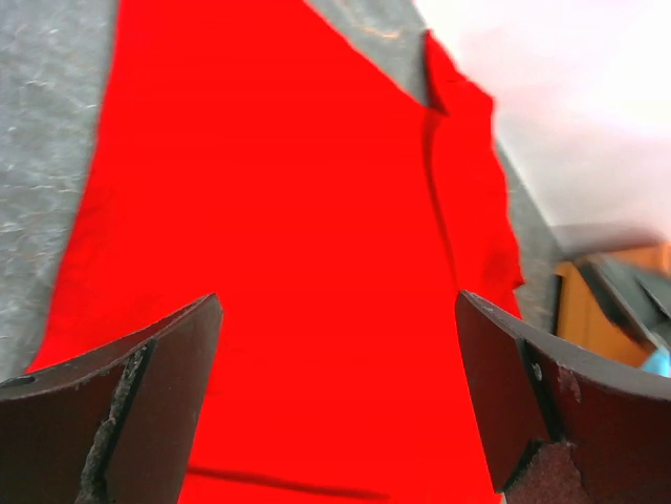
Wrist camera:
From this vantage point, how far off is pixel column 79, row 301 in centimetres? Approximately 22.6 cm.
dist pixel column 351, row 487 to pixel column 393, row 161 in centimetres? That's roughly 31.2 cm.
How far are pixel column 546, row 414 and pixel column 496, row 289 from each other in centimetres? My estimate is 51.2 cm.
I'd like the distance from the camera to pixel column 546, row 414. In centimetres, please. Estimated at 8.3 cm.
I'm checking: pixel column 496, row 289 further than 94 cm from the camera? (yes/no) No.
